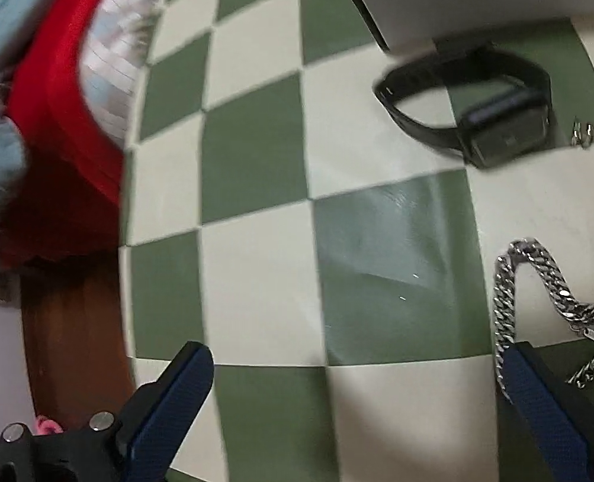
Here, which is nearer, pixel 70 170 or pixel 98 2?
pixel 98 2

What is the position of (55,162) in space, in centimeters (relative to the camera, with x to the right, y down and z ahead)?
(-32.2, -9.9, 39.2)

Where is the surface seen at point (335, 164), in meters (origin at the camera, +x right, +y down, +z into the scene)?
(0.018, -0.036, 0.170)

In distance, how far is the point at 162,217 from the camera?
230 mm

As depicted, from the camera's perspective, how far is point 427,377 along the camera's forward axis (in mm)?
136

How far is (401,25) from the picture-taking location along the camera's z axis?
0.147m

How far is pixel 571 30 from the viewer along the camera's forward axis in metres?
0.116

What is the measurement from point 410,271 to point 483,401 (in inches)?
2.52

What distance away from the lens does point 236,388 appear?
184 millimetres

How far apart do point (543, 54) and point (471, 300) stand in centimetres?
12.1

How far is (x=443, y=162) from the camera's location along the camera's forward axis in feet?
0.473

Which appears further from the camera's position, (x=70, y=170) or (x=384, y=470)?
(x=70, y=170)

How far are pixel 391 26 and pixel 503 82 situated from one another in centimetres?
5.9

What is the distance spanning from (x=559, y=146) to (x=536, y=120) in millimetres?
25

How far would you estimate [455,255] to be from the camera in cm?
13.7

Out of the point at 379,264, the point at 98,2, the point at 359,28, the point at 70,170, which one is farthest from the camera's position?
the point at 70,170

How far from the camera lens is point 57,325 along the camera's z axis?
1.183 meters
